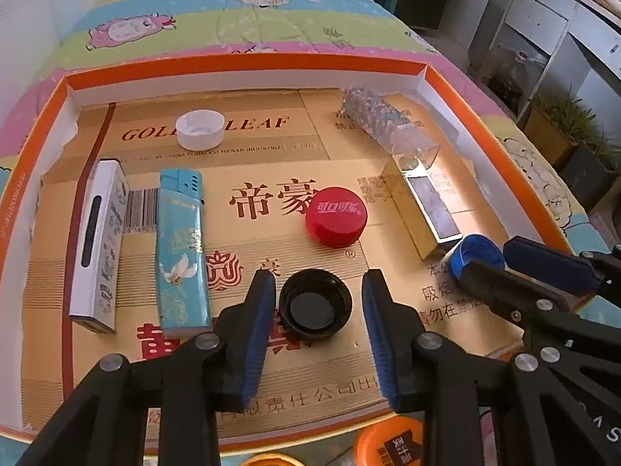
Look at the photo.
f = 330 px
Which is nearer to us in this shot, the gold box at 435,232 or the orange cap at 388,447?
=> the orange cap
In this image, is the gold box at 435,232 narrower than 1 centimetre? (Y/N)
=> N
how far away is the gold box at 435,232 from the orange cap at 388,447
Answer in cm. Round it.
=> around 10 centimetres
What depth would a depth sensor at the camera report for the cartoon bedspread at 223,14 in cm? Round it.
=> around 36 centimetres
